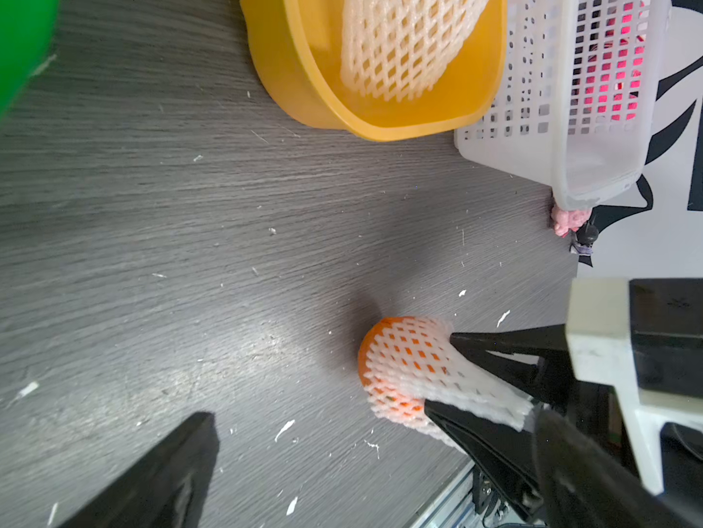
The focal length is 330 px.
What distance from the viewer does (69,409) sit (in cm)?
15.0

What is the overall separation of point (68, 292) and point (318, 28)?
0.176 meters

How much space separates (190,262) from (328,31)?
0.147 metres

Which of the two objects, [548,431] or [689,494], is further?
[689,494]

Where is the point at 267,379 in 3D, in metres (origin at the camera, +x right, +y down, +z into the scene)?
(-0.052, 0.067, 0.211)

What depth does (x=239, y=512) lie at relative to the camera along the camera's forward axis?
0.708 feet

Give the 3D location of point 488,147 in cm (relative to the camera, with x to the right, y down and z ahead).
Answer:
(10.9, -8.7, 25.2)

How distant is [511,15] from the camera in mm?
205

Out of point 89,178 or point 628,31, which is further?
point 628,31

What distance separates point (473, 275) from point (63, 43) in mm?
345

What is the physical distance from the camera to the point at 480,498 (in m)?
0.429

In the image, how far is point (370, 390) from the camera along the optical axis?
9.07 inches

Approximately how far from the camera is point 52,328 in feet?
0.464

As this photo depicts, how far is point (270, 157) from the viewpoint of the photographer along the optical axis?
186 mm

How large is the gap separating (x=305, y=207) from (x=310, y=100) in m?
0.075

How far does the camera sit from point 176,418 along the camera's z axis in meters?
0.180

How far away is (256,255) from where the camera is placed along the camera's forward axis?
191 mm

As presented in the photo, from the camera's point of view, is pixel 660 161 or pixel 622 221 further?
pixel 622 221

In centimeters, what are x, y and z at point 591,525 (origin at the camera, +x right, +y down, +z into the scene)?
(5.5, 5.6, 7.6)

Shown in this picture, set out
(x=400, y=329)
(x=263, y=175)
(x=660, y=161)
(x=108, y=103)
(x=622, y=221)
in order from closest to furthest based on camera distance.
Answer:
(x=108, y=103) → (x=263, y=175) → (x=400, y=329) → (x=660, y=161) → (x=622, y=221)

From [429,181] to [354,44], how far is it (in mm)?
133

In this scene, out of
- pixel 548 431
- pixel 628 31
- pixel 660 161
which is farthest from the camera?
pixel 660 161

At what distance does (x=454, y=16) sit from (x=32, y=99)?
187 millimetres
